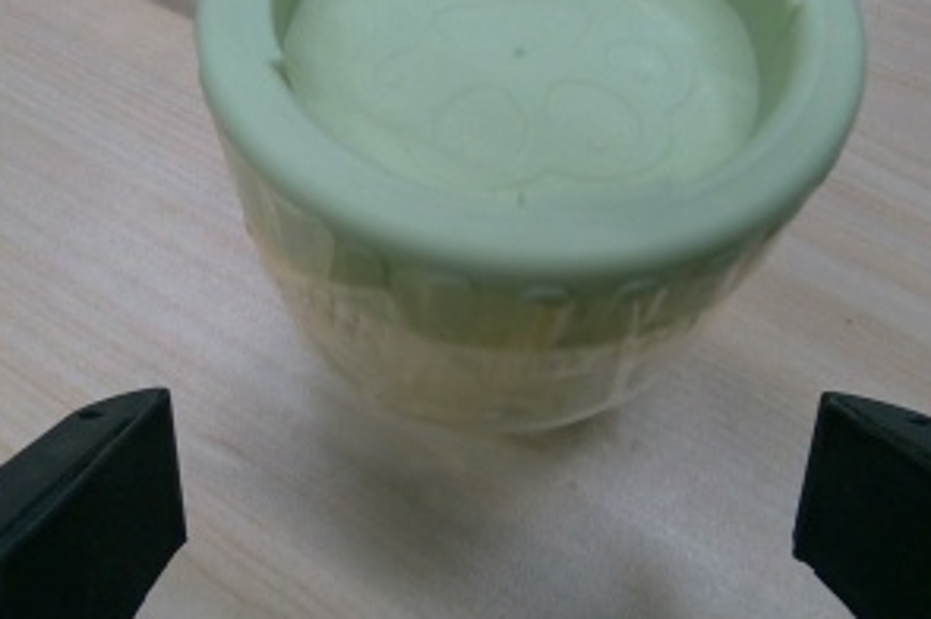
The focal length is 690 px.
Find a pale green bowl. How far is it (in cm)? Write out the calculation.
Location: (493, 298)
Endpoints: (244, 210), (796, 210)
Size in the image = 796 − 244 = 552 px
Actual size ≈ 6.1 cm
Distance = focal length × actual size ÷ size in the image = 690 × 6.1 ÷ 552 = 7.6 cm
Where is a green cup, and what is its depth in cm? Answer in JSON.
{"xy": [531, 159], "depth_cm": 8.2}
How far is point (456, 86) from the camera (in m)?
0.086
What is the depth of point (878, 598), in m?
0.079
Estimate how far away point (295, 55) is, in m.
0.088
